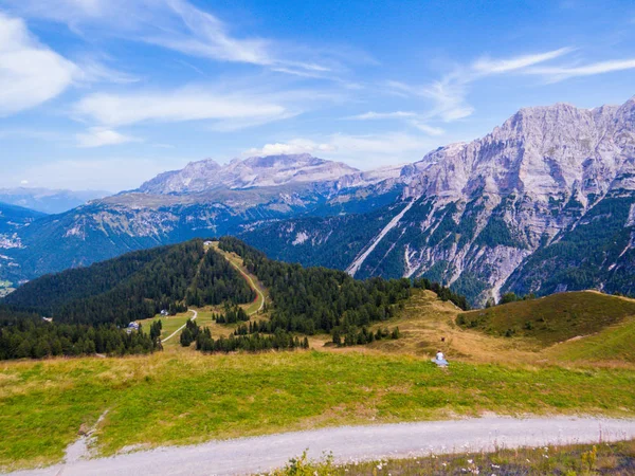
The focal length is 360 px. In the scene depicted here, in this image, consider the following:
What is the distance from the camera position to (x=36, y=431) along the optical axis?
2300 cm

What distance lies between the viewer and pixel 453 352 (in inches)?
1799

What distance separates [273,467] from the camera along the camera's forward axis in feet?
62.9

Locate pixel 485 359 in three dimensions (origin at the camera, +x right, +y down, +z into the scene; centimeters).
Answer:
(1896, 1370, 4038)

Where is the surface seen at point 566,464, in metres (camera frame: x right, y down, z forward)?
(12.22, 11.13, 17.52)

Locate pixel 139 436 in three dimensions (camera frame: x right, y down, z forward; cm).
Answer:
(-1119, 1245, 2241)

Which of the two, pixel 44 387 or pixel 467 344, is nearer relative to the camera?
pixel 44 387

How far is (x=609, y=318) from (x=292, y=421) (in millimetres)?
58257

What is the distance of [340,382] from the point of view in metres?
30.4

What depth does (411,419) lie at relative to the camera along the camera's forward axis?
24.7 metres

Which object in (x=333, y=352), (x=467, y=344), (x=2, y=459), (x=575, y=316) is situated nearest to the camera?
(x=2, y=459)

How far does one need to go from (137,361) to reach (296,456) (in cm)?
2352

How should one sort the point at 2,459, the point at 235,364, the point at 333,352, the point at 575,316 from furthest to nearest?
the point at 575,316
the point at 333,352
the point at 235,364
the point at 2,459

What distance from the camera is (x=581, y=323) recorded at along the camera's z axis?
5891 centimetres

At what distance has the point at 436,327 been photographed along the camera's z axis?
7369 cm

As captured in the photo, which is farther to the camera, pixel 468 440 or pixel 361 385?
pixel 361 385

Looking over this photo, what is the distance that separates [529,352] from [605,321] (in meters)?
17.4

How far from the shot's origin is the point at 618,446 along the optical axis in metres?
20.3

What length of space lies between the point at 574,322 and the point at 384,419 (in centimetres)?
5242

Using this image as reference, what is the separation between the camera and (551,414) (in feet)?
85.5

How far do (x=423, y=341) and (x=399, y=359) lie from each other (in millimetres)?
20075

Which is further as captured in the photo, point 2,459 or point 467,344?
point 467,344

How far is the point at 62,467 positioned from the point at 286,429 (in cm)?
1252
